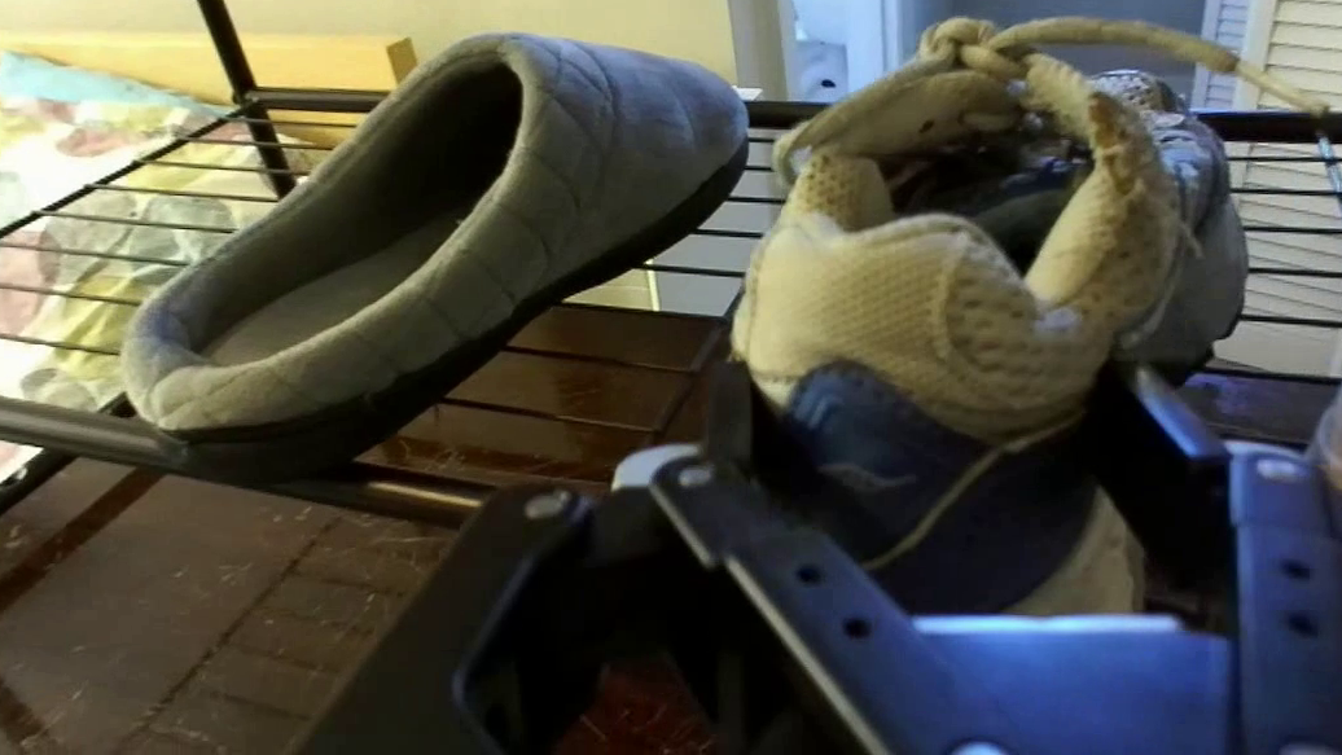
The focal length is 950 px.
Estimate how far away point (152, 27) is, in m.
1.432
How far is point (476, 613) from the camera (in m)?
0.095
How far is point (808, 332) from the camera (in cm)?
14.5
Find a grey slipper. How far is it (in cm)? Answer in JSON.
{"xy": [545, 157], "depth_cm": 28.9}
